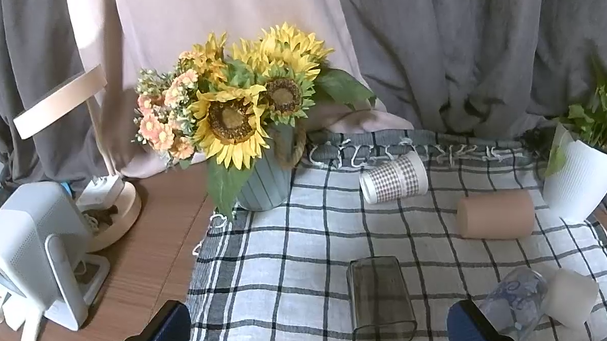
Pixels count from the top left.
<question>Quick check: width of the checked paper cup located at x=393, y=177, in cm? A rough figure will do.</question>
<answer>about 6 centimetres</answer>
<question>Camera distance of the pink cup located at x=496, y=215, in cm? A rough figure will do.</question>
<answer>about 39 centimetres</answer>
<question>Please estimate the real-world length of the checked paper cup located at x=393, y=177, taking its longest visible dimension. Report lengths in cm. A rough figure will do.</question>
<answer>about 10 centimetres</answer>
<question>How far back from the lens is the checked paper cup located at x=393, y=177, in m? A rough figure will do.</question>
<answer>about 0.46 metres</answer>
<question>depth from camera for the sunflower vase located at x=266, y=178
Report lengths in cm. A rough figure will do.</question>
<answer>about 45 centimetres</answer>
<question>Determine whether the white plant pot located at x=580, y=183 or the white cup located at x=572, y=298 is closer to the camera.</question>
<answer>the white cup</answer>
